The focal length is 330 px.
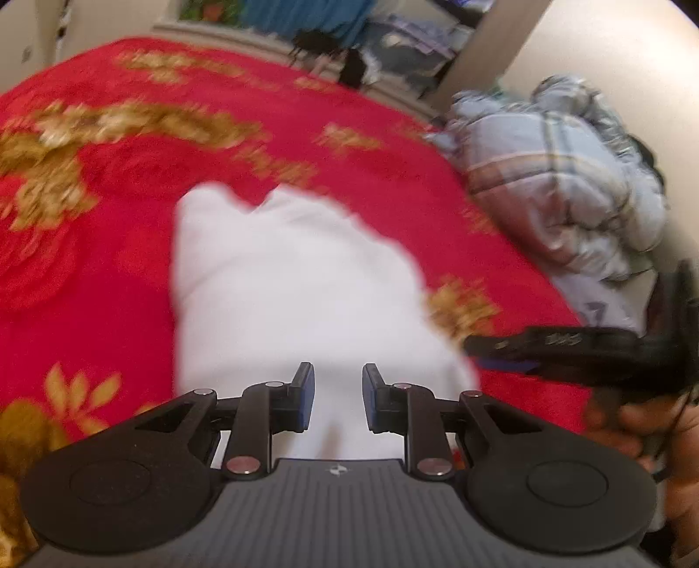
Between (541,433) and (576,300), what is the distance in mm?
883

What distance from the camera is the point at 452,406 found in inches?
3.62

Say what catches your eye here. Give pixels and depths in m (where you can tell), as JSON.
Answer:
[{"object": "red blanket", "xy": [109, 261], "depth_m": 0.220}, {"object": "folded white garment", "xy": [288, 284]}]

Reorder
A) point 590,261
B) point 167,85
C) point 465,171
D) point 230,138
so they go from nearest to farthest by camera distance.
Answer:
point 230,138 → point 167,85 → point 590,261 → point 465,171

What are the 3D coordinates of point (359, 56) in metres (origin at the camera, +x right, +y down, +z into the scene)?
(0.117, -1.484, 1.653)

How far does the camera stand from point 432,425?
0.08m

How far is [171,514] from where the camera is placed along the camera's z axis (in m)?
0.04

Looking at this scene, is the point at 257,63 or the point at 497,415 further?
the point at 257,63

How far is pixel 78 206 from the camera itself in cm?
23.8

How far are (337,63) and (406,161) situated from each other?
1.40m

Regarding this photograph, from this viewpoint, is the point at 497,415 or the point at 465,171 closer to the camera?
the point at 497,415

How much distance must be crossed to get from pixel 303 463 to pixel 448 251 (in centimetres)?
51.7

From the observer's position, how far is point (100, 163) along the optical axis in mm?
292

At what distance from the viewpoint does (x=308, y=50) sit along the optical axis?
1546 millimetres

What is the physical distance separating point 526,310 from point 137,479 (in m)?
0.61

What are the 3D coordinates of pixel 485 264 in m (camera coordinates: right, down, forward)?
(0.274, -0.051, 0.573)

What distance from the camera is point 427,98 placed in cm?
197.2

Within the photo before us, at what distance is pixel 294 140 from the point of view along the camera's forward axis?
56.9cm
